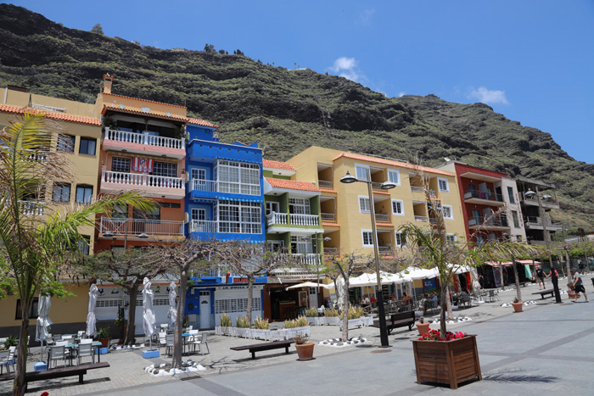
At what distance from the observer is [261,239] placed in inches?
1186

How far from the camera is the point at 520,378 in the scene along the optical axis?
7.91 metres

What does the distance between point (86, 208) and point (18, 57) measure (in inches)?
3480

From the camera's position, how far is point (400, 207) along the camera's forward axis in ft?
128

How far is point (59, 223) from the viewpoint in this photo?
23.1 feet

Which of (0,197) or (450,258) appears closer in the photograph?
(0,197)

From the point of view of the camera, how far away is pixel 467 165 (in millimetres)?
46906

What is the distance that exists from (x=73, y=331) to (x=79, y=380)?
44.8 ft

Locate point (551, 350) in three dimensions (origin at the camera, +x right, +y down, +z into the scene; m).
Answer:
(6.79, 4.08, 10.35)

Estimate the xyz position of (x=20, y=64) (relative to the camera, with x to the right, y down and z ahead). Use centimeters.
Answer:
(-5341, -2576, 7488)

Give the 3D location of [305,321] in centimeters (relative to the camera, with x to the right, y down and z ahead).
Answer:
(43, 602, 1881)

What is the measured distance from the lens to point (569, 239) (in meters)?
56.4

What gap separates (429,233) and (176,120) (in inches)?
917

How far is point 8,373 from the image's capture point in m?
12.9

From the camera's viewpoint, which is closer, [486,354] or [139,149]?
[486,354]

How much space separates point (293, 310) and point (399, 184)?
17.2 m

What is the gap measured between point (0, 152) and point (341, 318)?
1672 centimetres

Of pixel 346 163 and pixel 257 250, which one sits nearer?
pixel 257 250

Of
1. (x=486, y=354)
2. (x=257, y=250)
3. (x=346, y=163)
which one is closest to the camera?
(x=486, y=354)

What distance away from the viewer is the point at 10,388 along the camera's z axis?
1082cm

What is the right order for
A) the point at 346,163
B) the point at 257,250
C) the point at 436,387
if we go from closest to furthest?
1. the point at 436,387
2. the point at 257,250
3. the point at 346,163

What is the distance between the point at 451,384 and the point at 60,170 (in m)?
8.62

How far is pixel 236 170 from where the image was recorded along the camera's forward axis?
30.7m
